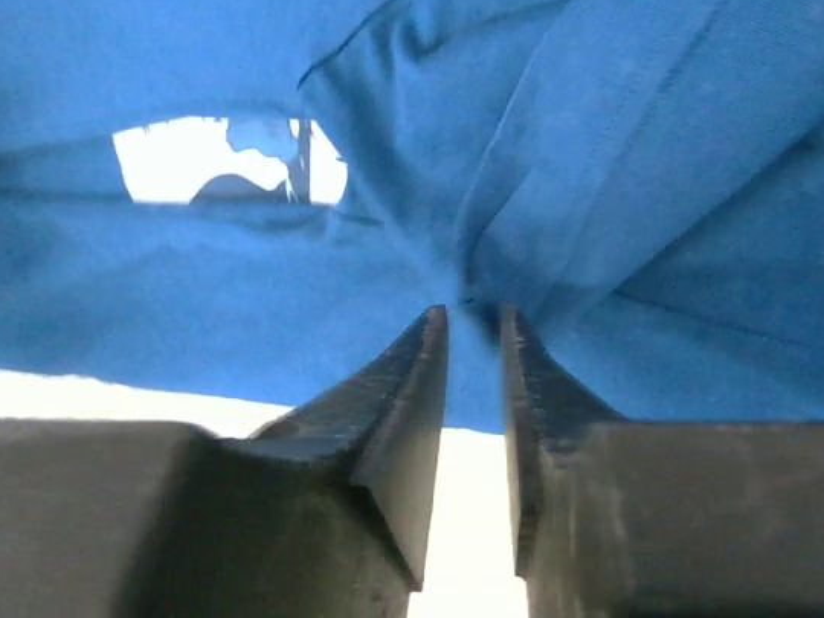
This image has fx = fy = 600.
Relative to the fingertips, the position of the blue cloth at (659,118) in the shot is higher.
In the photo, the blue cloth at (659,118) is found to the right of the gripper.
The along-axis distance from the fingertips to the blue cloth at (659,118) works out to 0.030 m.
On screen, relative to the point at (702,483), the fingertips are higher.
